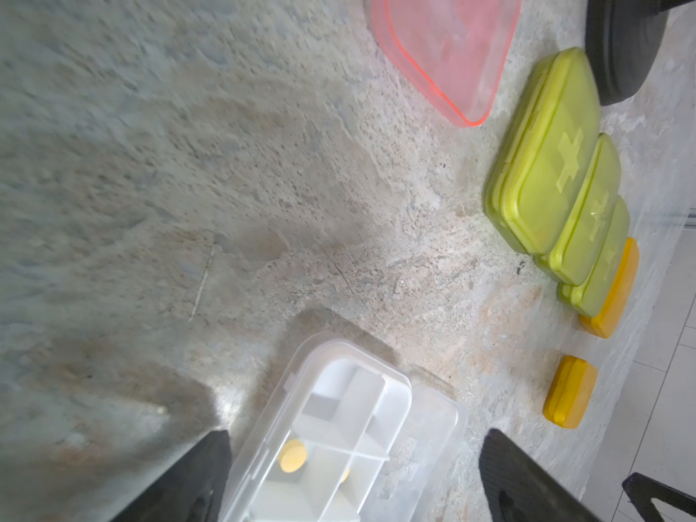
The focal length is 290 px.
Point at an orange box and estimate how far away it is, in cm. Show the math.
Pixel: (600, 325)
Opposite edges: (591, 333), (639, 254)
Size in pixels = sqrt((639 - 591)^2 + (333 - 254)^2) = 92 px
Physical size ≈ 9.9 cm
Depth = focal length * physical size / size in pixels = 290 * 9.9 / 92 = 31.2 cm
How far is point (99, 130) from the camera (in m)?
0.07
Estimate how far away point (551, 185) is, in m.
0.16
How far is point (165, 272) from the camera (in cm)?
8.1
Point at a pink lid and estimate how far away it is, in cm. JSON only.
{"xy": [446, 40], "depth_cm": 12.3}
